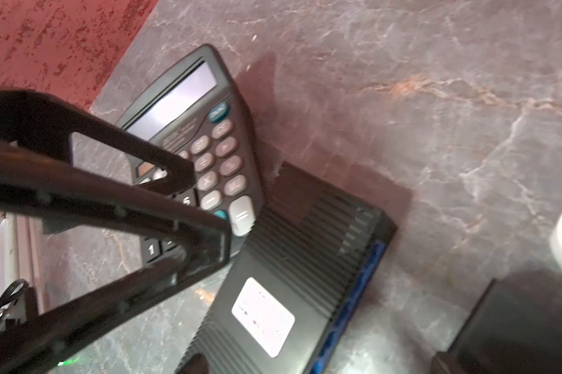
> the smooth white label how wide
[A] 42 millimeters
[B] 21 millimeters
[C] 11 millimeters
[B]
> How far is the calculator from me, looking through this camera?
[A] 725 millimeters
[B] 228 millimeters
[C] 407 millimeters
[B]
